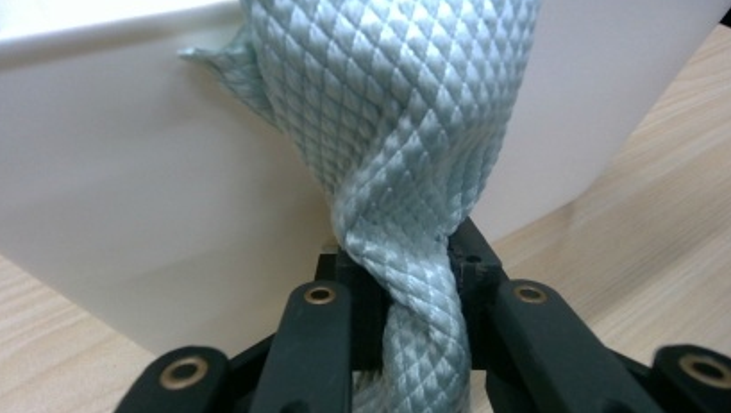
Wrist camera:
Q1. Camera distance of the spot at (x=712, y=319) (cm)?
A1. 18.3 centimetres

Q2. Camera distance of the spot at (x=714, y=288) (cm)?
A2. 19.3 centimetres

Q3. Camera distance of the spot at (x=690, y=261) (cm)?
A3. 20.3 centimetres

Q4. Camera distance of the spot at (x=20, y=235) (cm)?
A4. 6.9 centimetres

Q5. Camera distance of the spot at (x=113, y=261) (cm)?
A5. 8.2 centimetres

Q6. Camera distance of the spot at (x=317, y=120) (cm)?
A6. 6.5 centimetres

